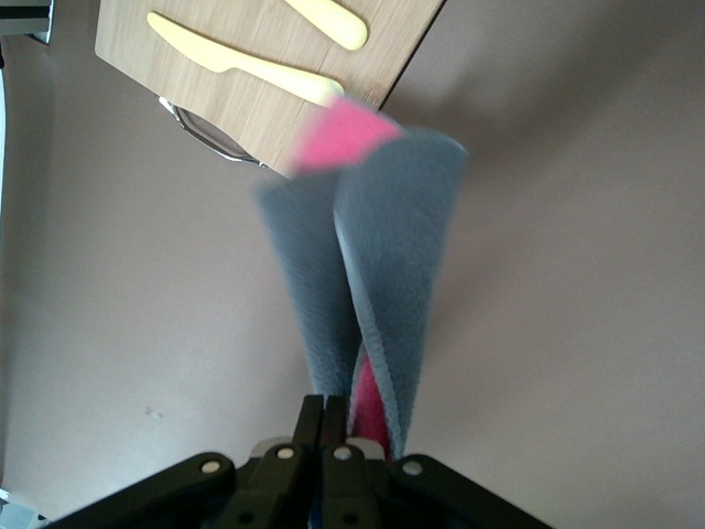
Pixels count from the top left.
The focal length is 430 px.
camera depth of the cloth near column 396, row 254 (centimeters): 18.1
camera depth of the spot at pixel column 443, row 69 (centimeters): 32.7
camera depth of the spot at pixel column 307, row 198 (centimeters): 19.6
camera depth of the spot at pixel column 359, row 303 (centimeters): 17.3
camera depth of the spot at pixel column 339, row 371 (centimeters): 17.6
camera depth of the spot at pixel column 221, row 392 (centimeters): 58.6
